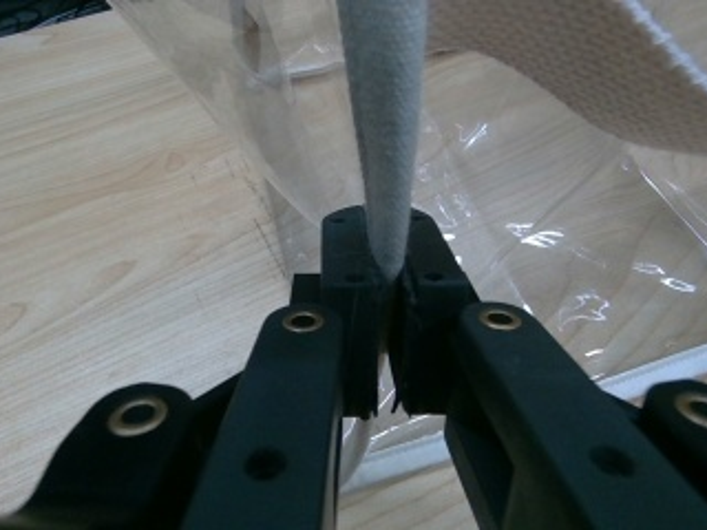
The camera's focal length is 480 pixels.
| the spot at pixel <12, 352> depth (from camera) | 19.9 centimetres |
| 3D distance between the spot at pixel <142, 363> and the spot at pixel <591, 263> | 20.6 centimetres |
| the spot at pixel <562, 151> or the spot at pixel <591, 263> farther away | The spot at pixel <562, 151> |
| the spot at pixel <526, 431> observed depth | 5.6 centimetres |
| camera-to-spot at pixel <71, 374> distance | 19.4 centimetres |
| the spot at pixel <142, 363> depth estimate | 19.8 centimetres |
